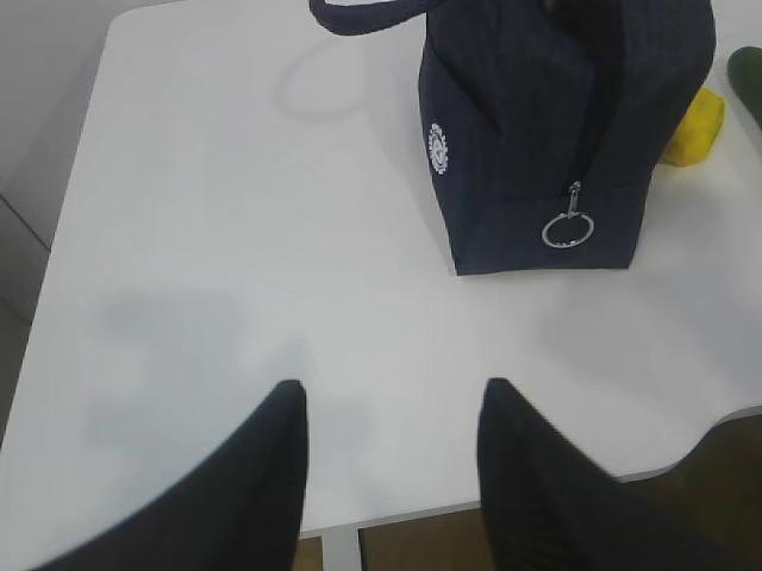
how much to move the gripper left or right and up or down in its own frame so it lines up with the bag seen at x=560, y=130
right 8.8cm / up 3.2cm
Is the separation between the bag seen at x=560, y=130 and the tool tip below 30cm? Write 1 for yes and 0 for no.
1
